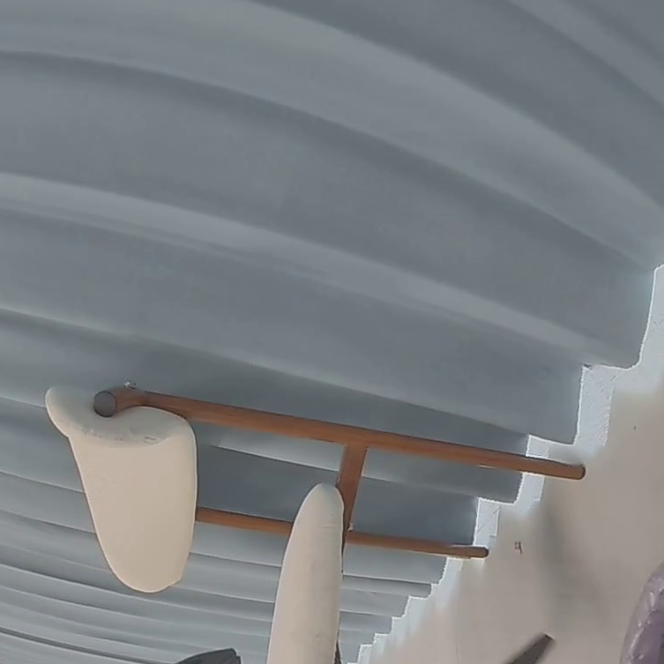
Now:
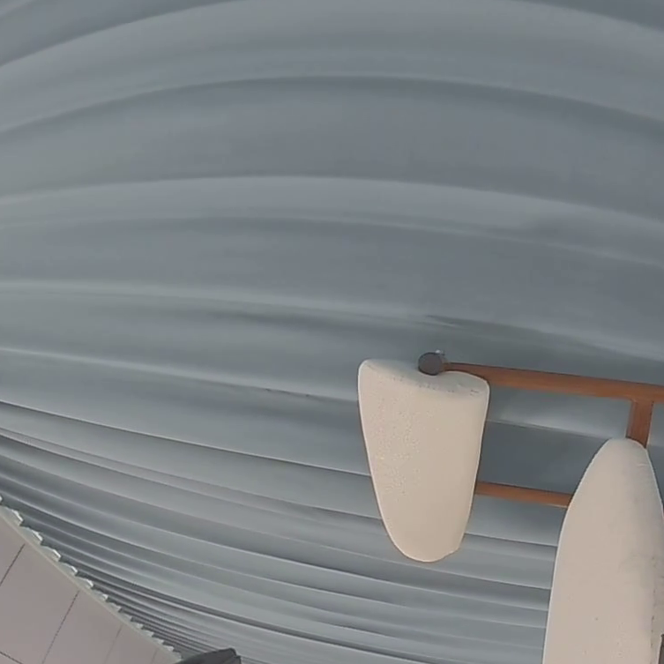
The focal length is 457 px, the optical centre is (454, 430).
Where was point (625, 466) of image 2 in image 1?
[314, 526]
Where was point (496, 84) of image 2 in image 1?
[225, 87]
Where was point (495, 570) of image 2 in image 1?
[239, 589]
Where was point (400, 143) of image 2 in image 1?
[105, 144]
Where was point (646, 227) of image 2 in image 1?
[362, 268]
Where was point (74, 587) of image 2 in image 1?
out of view
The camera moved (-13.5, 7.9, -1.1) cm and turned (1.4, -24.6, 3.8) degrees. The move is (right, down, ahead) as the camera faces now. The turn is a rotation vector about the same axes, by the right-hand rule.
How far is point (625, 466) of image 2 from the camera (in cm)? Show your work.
In image 1: (314, 526)
Lens distortion: too large to triangulate
Depth by eye ≈ 54.2 cm
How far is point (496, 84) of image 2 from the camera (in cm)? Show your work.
In image 1: (225, 87)
Lens distortion: too large to triangulate
Depth by eye ≈ 48.5 cm
